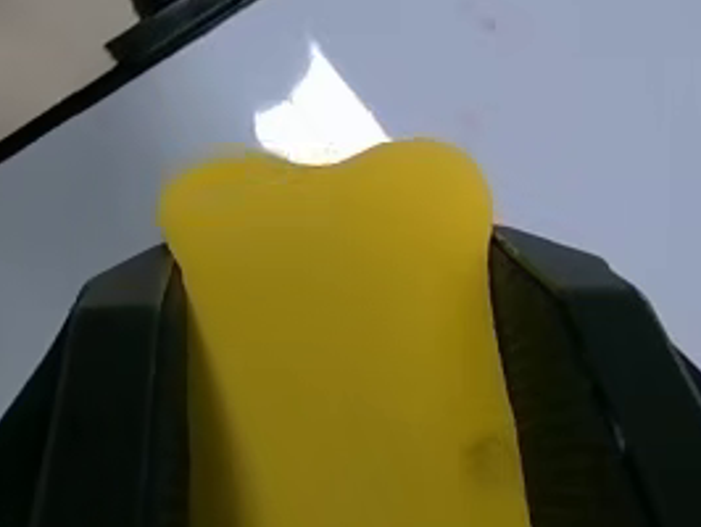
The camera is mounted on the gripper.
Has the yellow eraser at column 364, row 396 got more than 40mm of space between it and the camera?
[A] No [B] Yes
B
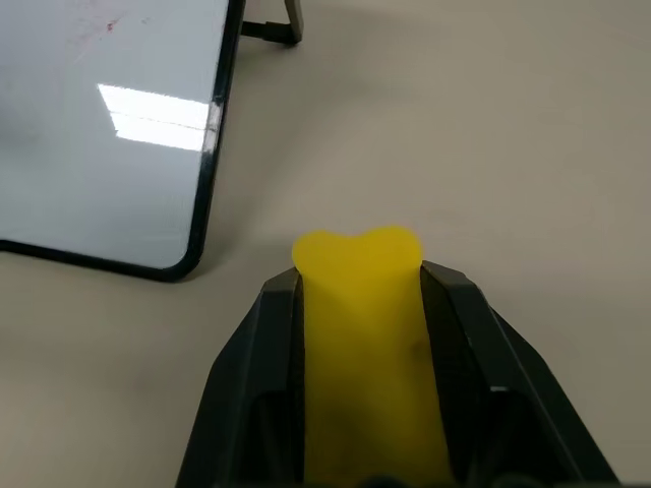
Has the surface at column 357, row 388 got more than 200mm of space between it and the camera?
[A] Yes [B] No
B
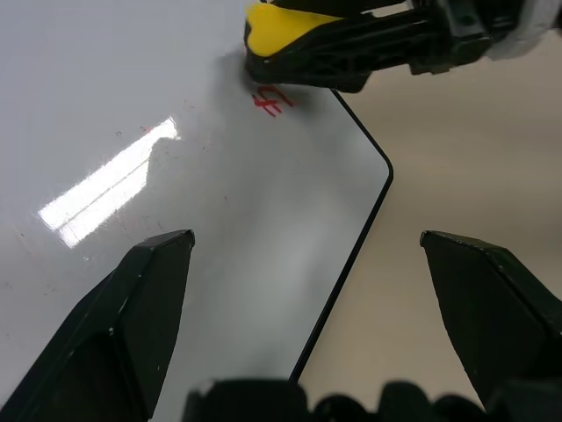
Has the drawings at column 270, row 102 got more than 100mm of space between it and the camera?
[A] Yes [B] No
A
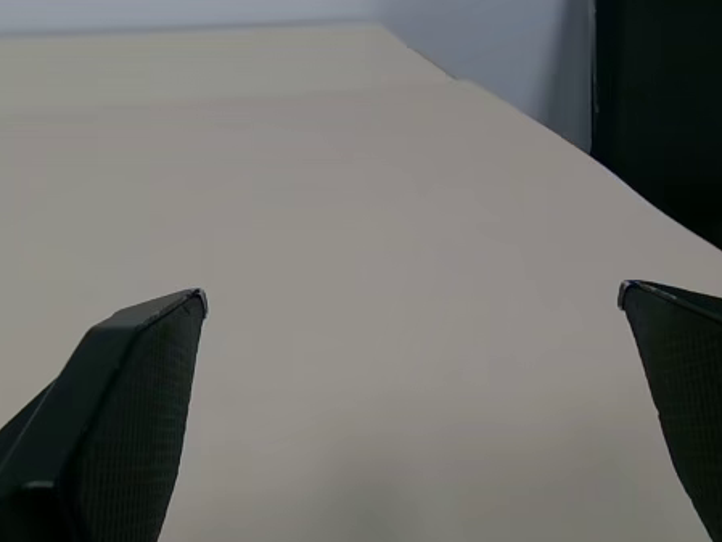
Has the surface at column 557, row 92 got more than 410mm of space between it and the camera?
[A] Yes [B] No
A
